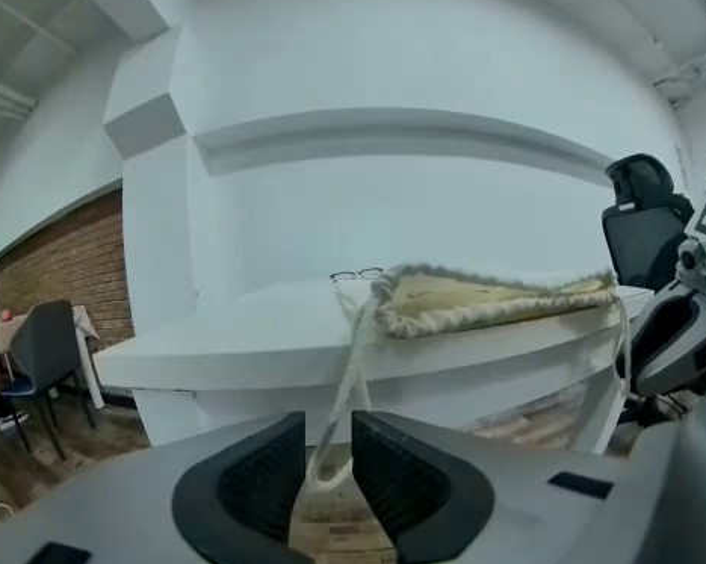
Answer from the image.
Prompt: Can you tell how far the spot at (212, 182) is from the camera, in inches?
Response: About 39.0 inches from the camera.

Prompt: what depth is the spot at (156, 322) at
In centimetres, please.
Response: I'd say 83.7 centimetres.

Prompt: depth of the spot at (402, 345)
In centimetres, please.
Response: About 13.5 centimetres.

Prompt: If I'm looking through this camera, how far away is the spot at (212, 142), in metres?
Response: 0.921 metres from the camera.

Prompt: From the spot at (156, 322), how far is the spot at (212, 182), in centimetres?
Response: 75.6 centimetres

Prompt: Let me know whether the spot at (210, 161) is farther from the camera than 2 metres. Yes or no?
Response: no

